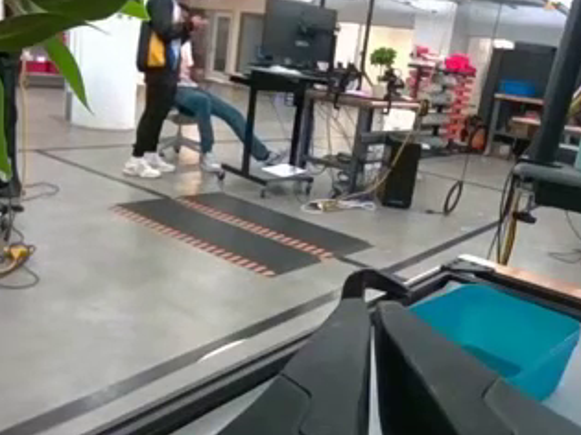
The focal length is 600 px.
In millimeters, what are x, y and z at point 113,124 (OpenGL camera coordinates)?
(-1597, 844, -5495)

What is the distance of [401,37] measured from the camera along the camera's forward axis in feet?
16.374

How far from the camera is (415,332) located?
0.089 m

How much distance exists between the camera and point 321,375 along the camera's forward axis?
75 mm

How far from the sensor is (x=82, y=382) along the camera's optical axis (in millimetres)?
1933

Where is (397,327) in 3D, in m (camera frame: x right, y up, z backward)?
(0.017, -0.017, -0.091)

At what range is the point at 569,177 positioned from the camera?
1.073 m

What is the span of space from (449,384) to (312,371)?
17 millimetres

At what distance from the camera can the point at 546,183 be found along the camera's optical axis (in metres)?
1.113

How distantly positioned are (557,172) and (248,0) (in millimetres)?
4283

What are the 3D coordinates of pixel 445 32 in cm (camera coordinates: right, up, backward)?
(130.5, 155.7, -496.2)

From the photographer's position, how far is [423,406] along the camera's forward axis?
7.2 cm

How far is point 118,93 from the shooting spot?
5.398 metres

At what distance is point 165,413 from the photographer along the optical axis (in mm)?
451
